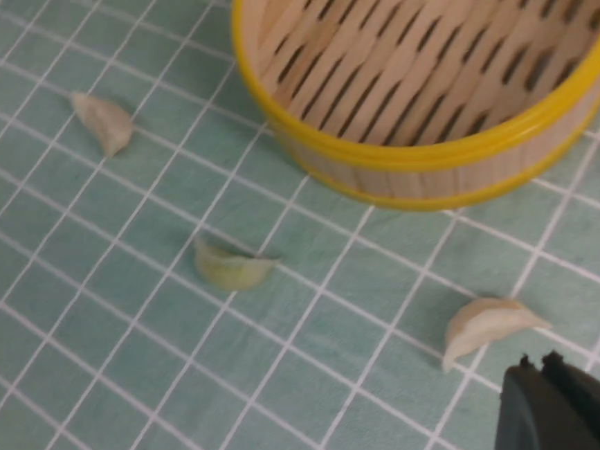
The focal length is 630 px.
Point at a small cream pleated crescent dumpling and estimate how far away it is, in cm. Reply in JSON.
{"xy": [491, 317], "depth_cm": 32.1}
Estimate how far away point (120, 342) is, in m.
0.404
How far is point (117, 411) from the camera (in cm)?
38.8
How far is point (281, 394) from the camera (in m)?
0.364
